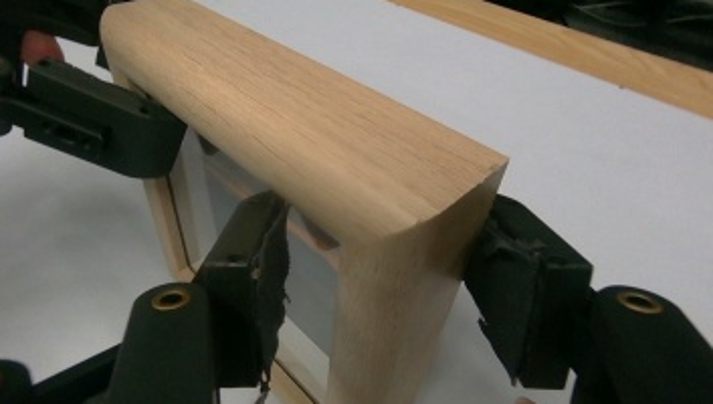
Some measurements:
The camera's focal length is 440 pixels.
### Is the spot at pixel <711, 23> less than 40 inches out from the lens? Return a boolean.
false

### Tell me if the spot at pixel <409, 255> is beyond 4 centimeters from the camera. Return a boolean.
true

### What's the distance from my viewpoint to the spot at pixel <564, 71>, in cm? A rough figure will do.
32 centimeters

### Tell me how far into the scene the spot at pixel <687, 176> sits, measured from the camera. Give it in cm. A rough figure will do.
25 centimeters

